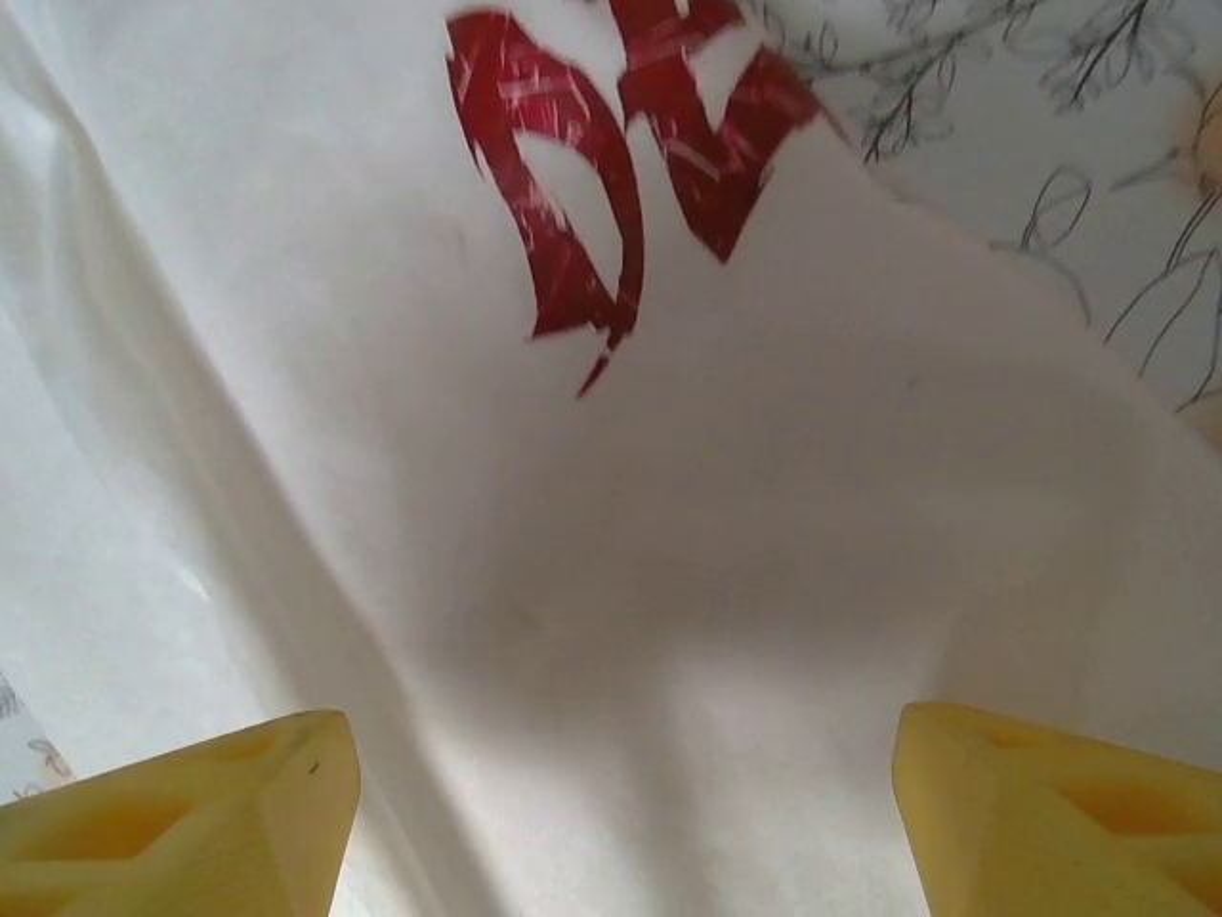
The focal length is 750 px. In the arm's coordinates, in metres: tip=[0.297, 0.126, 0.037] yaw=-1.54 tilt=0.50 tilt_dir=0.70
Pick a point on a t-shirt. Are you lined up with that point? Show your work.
T-shirt: pixel (611, 575)
Spot straight below the gripper: (675, 675)
Gap right in the image: about -0.011 m
Gap up in the image: about 0.015 m
Image right, in the arm's axes = (cos(yaw), sin(yaw)) = (cos(-1.54), sin(-1.54)) = (0.031, -1.000)
Image up, in the arm's axes = (-sin(yaw), cos(yaw)) = (1.000, 0.031)
Move = gap right * image right + gap up * image up = -0.011 * (0.031, -1.000) + 0.015 * (1.000, 0.031) = (0.015, 0.011) m
Goal = tip + move = (0.297, 0.126) + (0.015, 0.011) = (0.312, 0.137) m
Distance to move = sqrt(0.015^2 + 0.011^2) = 0.019 m
Lined up (within 0.02 m)? 0.019 < 0.02, so yes
